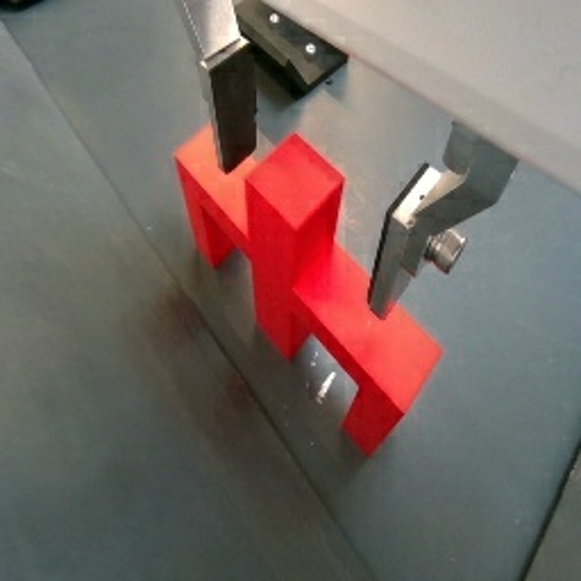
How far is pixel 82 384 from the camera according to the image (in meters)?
0.146

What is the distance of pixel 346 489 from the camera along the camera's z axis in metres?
0.195

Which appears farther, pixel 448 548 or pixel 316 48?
pixel 316 48

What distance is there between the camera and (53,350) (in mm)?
147

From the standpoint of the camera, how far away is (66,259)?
186mm

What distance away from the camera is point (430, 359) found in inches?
6.24

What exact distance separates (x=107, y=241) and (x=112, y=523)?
0.451 ft

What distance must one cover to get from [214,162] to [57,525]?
0.465ft

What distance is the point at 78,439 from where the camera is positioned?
0.428ft

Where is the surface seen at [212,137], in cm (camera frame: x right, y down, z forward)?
(-4.1, -6.6, 20.2)

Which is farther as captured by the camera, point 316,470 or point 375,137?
point 375,137

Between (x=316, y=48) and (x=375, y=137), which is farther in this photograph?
(x=316, y=48)

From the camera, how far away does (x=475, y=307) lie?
24.0 centimetres

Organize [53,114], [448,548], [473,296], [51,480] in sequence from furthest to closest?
[53,114] > [473,296] > [448,548] > [51,480]

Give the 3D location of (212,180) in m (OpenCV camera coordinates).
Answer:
(-0.039, -0.044, 0.190)

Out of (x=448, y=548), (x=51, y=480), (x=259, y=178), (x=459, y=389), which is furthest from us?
(x=459, y=389)

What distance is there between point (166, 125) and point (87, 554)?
26.1 cm

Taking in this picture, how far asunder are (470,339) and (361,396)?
109mm

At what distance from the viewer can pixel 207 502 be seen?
146 millimetres

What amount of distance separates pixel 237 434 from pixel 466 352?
0.151 metres

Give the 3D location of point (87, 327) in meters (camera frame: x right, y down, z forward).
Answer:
(-0.093, 0.013, 0.166)

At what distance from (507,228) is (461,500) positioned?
0.160 m

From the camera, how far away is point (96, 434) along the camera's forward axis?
136 millimetres
